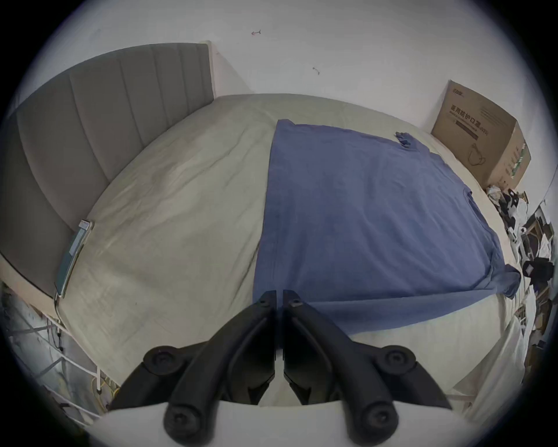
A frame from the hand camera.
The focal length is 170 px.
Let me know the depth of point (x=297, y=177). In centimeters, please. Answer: roughly 24.9 centimeters
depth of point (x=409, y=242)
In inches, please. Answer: roughly 7.3 inches
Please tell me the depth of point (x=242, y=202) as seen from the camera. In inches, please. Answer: roughly 8.5 inches
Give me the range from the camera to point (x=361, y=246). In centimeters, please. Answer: roughly 18.1 centimeters
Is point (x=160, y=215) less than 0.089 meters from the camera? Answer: no
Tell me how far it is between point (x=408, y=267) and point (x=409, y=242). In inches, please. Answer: roughly 1.6 inches
